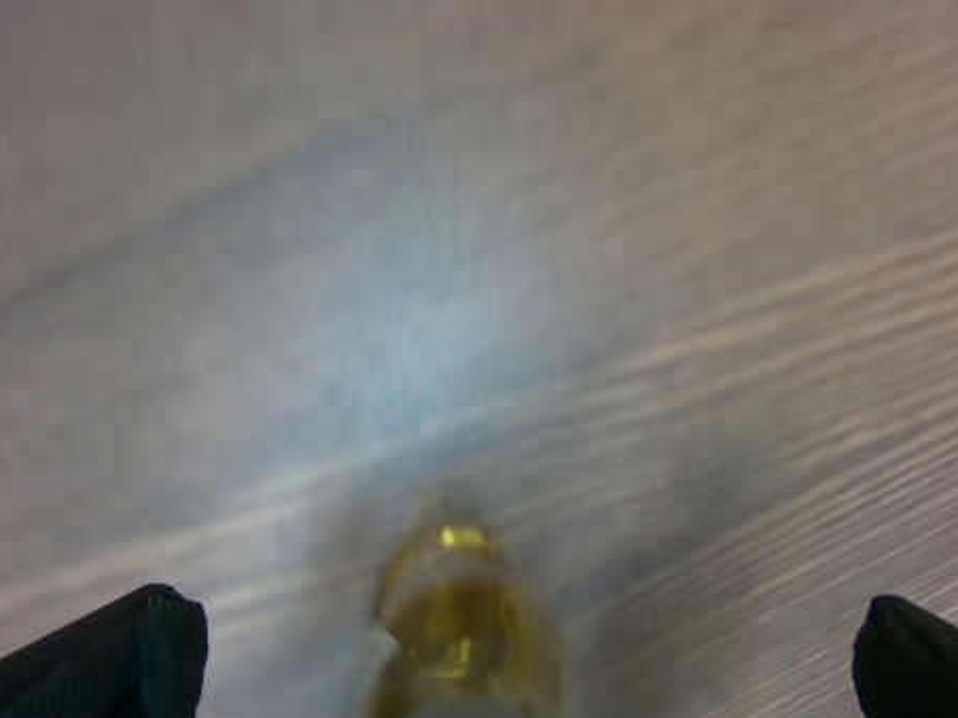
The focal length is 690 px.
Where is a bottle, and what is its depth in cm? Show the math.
Location: (467, 674)
Opposite edges: (374, 636), (556, 636)
Size in pixels = 556 - 374 = 182 px
Physical size ≈ 6.6 cm
Distance from the camera = focal length · physical size / size in pixels = 690 · 6.6 / 182 = 25.0 cm
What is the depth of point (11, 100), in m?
0.247
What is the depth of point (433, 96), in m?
0.268
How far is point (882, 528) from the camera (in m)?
0.274
